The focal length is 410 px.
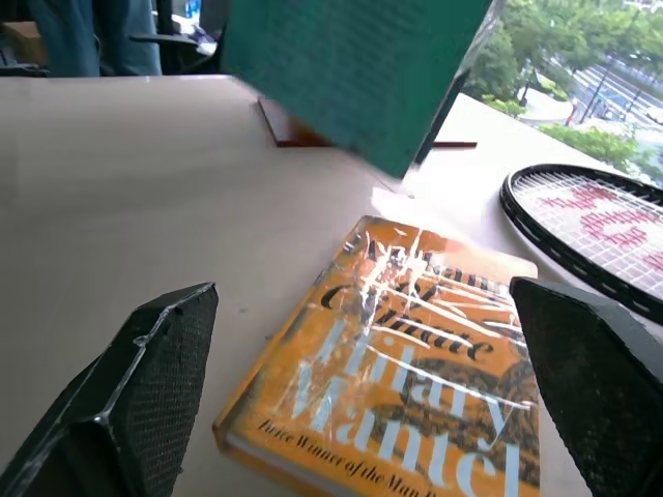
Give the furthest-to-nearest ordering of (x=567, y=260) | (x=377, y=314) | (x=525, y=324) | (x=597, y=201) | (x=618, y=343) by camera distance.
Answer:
1. (x=597, y=201)
2. (x=567, y=260)
3. (x=377, y=314)
4. (x=525, y=324)
5. (x=618, y=343)

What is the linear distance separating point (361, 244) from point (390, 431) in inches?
5.73

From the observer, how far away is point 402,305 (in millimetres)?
249

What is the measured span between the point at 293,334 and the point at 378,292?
0.211 ft

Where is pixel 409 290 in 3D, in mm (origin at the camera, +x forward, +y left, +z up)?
(261, -53, -27)

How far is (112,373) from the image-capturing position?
0.203ft

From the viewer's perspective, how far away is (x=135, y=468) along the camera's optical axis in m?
0.061

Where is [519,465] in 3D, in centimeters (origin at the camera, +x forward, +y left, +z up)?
(17.3, -8.3, -9.3)

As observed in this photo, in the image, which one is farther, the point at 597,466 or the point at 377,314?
the point at 377,314

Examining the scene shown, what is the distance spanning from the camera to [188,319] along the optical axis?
0.083 meters

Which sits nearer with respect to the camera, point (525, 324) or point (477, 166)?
point (525, 324)

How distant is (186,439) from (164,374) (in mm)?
18

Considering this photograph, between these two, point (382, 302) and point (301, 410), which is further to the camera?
point (382, 302)

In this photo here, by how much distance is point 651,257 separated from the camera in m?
0.343

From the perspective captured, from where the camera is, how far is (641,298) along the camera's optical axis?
0.929 ft

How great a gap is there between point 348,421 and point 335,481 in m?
0.027

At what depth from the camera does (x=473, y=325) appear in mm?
240

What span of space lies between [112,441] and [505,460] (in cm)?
17.1

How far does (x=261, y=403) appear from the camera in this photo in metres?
0.185

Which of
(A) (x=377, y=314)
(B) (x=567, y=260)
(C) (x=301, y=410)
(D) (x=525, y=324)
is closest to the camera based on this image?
(D) (x=525, y=324)

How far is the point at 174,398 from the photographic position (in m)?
0.075

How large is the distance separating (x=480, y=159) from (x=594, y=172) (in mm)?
122

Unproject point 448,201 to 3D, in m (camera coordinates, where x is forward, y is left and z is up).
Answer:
(0.407, -0.121, 0.047)
